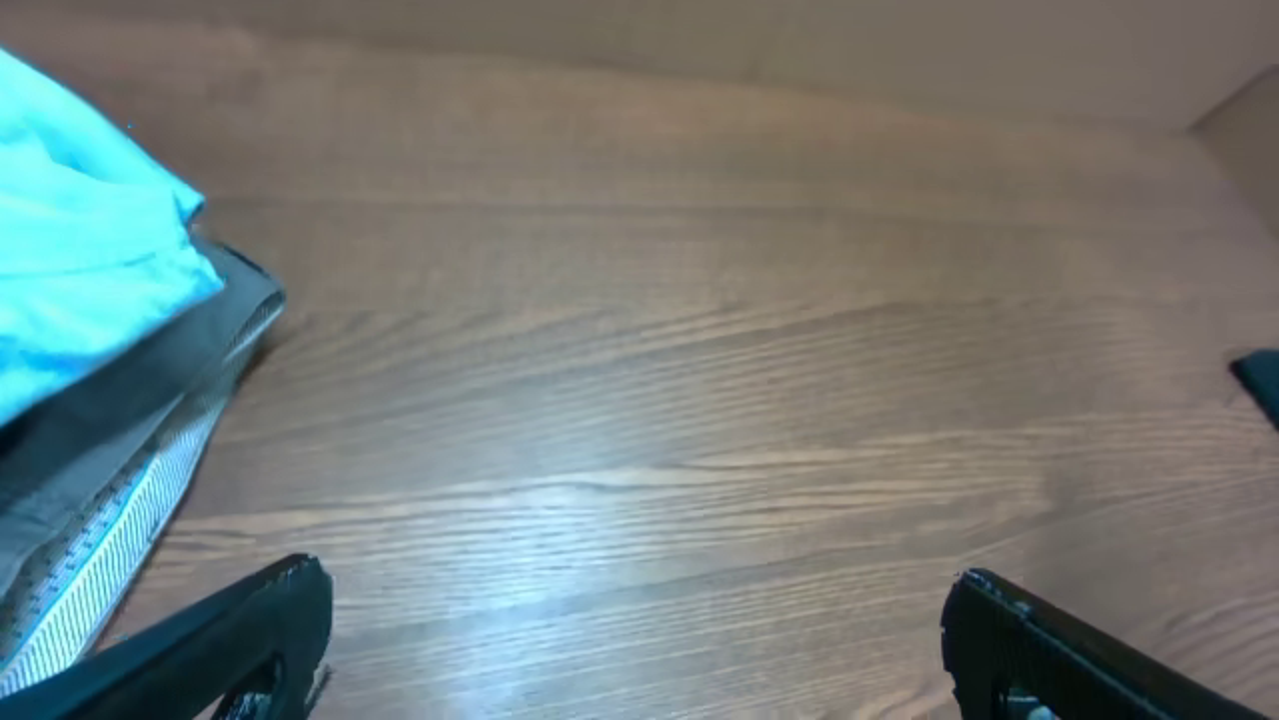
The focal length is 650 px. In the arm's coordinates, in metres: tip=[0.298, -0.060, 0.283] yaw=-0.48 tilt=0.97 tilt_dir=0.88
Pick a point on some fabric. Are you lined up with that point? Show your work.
Fabric: pixel (104, 271)
Spot straight below the gripper: (475, 666)
Error right in the image: about -0.159 m
Error up in the image: about 0.122 m
Image right, in the arm's axes = (cos(yaw), sin(yaw)) = (cos(-0.48), sin(-0.48)) = (0.887, -0.462)
Image up, in the arm's axes = (-sin(yaw), cos(yaw)) = (0.462, 0.887)
Move = error right * image right + error up * image up = -0.159 * (0.887, -0.462) + 0.122 * (0.462, 0.887) = (-0.085, 0.182) m
Goal = tip + move = (0.298, -0.060) + (-0.085, 0.182) = (0.213, 0.122) m
Distance to move = sqrt((-0.085)^2 + 0.182^2) = 0.201 m
Lined up (within 0.02 m)? 0.201 >= 0.02, so no
